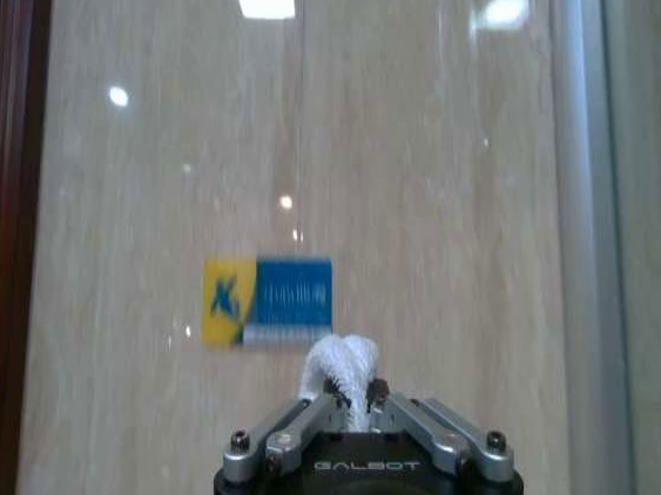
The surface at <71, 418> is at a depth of 14.0 inches.
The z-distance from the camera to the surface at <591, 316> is 13.7 inches.
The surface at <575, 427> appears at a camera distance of 12.9 inches.
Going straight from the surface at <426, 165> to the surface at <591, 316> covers 7.3 inches.
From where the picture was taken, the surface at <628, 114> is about 14.6 inches away.
